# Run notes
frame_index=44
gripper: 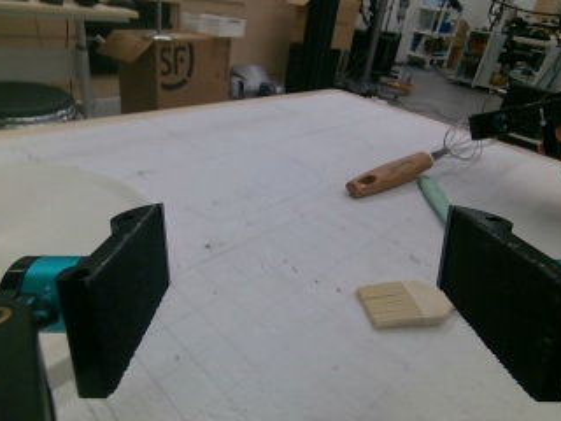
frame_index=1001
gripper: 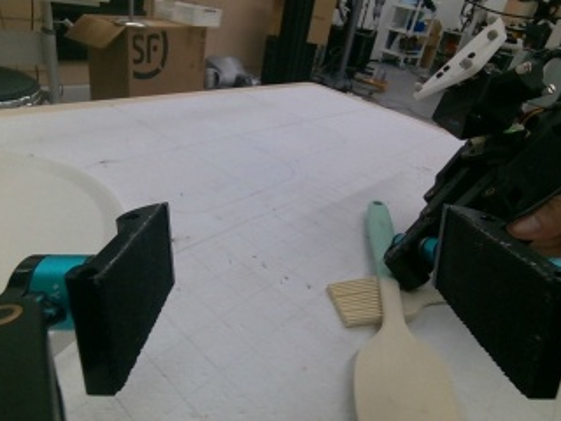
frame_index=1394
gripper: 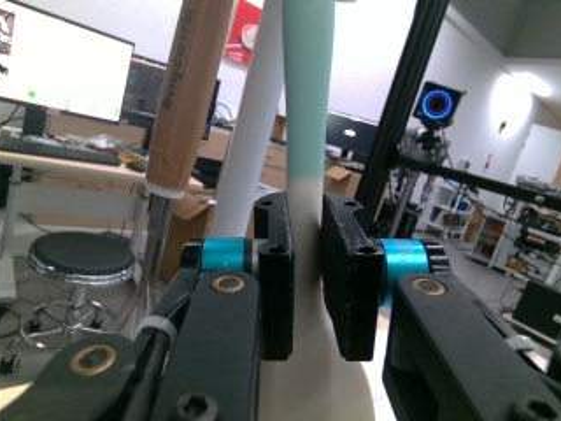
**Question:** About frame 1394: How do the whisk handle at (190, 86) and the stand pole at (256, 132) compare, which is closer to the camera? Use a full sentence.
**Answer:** Of the whisk handle at (190, 86) and the stand pole at (256, 132), the camera is closer to the whisk handle.

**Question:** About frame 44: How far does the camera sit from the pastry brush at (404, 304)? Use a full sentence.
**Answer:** From the look of it, the pastry brush at (404, 304) is 22.3 cm from the camera.

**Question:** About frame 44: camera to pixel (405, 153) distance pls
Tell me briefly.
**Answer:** Pixel (405, 153) appears at a camera distance of 47.2 cm.

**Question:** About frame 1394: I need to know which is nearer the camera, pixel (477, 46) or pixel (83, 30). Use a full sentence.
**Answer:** Pixel (477, 46) and pixel (83, 30) differ in depth, and the closer of them is pixel (83, 30).

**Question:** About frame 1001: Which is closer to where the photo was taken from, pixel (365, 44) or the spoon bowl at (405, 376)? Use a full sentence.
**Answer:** Between pixel (365, 44) and the spoon bowl at (405, 376), the lens is nearest to the spoon bowl at (405, 376).

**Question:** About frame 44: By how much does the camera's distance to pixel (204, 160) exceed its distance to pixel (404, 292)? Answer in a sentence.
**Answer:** The distance from the camera to pixel (204, 160) minus the distance to pixel (404, 292) comes out to 13.6 cm.

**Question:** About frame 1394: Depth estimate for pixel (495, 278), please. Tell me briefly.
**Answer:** The distance between the lens and pixel (495, 278) is 428.6 cm.

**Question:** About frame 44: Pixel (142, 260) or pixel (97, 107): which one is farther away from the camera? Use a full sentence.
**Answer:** Of pixel (142, 260) and pixel (97, 107), the more distant from the viewpoint is pixel (97, 107).

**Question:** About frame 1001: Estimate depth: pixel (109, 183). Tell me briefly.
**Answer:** Along the camera's viewing axis, pixel (109, 183) is 27.9 cm out.

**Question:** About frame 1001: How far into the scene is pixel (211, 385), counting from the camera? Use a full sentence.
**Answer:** Seen from the camera, pixel (211, 385) lies at a depth of 16.0 cm.

